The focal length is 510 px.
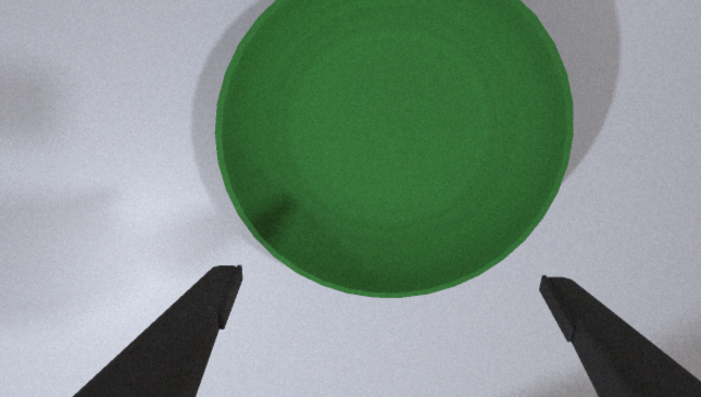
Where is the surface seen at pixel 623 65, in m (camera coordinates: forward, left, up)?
(0.242, -0.129, 0.063)

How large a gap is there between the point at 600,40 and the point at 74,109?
25.7 centimetres

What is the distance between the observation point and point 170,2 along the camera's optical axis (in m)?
0.233

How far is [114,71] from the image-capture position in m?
0.246

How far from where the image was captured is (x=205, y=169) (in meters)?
0.266

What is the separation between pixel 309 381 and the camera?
1.056ft

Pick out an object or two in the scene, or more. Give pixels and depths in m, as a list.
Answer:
- bowl (393, 125): 0.251 m

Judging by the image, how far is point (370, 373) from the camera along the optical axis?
0.319 meters

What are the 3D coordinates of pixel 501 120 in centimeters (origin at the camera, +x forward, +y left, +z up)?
(24.3, -7.2, 3.7)

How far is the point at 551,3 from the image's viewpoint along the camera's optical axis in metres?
0.231

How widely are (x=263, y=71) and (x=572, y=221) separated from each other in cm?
17.9

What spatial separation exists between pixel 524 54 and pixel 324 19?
88mm

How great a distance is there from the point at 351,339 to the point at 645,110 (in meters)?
0.201

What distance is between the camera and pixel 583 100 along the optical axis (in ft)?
0.815

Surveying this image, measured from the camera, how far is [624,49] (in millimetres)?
239
